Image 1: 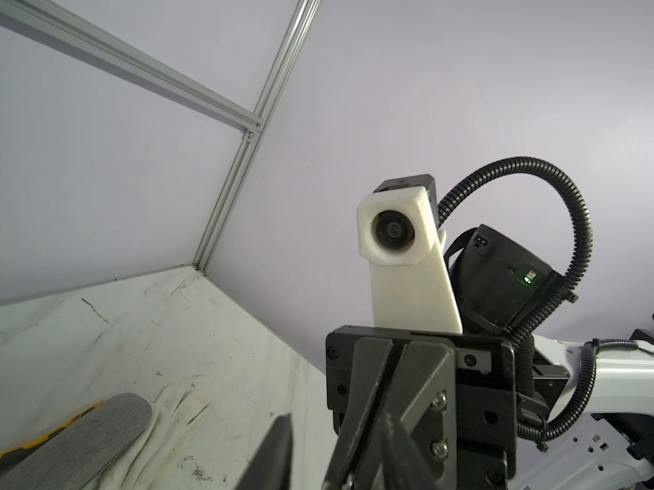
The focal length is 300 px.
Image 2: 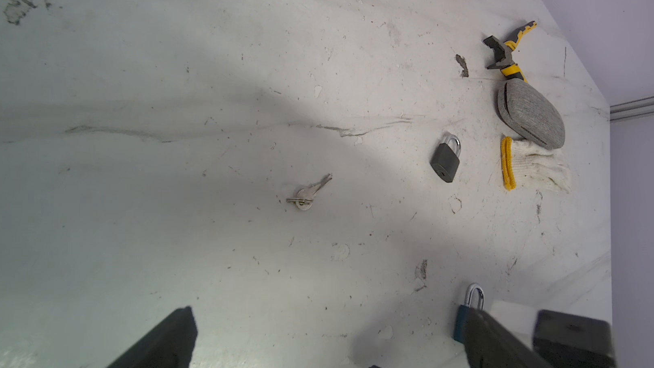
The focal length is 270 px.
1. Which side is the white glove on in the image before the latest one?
left
